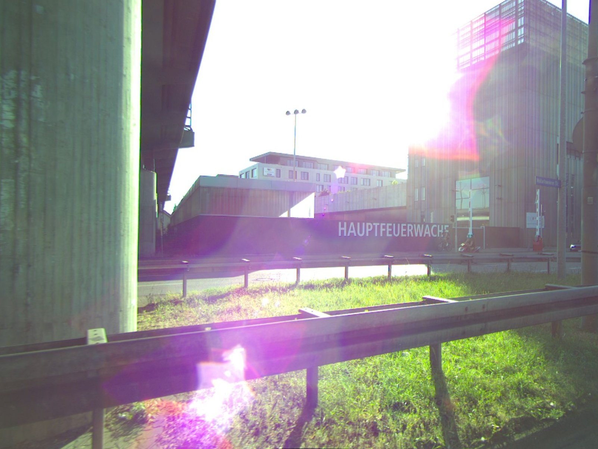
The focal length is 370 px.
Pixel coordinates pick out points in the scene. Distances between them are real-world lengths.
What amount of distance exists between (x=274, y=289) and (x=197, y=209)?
1662cm

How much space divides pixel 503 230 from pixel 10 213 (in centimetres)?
4312

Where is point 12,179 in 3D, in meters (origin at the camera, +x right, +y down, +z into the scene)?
(-1.76, -0.27, 2.34)

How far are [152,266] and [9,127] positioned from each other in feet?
17.4

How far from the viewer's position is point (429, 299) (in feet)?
21.6

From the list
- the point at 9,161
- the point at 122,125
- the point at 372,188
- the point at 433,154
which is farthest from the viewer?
the point at 372,188

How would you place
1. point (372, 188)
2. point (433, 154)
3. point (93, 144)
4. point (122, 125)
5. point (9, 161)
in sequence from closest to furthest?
1. point (9, 161)
2. point (93, 144)
3. point (122, 125)
4. point (433, 154)
5. point (372, 188)

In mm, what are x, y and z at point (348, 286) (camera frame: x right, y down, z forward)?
(1098, 1302, 8057)

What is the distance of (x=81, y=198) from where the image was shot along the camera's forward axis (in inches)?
101

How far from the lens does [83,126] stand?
101 inches

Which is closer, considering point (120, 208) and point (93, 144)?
point (93, 144)

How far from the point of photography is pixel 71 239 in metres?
2.52

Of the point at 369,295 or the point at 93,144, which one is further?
the point at 369,295

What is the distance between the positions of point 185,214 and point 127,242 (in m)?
30.6

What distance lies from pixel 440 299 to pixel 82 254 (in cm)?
578

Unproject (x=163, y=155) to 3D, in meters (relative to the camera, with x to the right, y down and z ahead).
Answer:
(-9.07, -4.40, 25.09)

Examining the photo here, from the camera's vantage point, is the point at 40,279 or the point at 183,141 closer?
the point at 40,279

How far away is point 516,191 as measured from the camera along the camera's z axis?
39.5m

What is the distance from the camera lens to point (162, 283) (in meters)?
11.3

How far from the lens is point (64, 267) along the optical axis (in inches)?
97.8

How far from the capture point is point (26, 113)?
237 centimetres

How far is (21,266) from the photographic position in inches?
92.4

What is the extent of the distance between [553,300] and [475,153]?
150 ft
